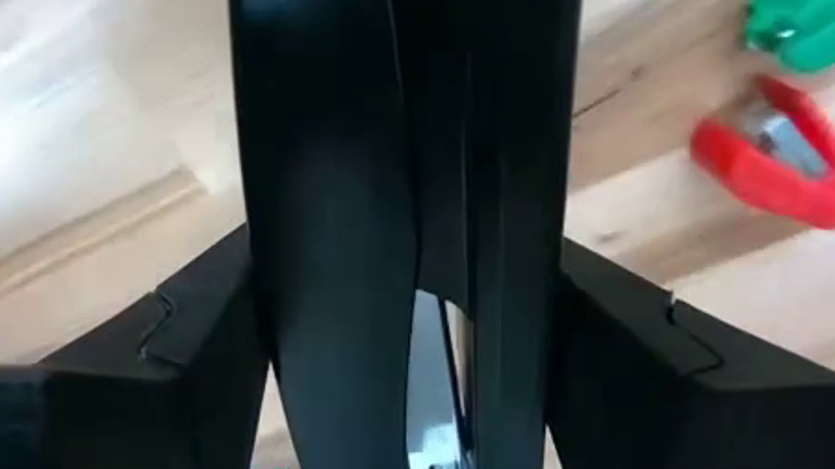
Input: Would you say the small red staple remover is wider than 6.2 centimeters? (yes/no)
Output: no
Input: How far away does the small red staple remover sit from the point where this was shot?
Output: approximately 13.5 centimeters
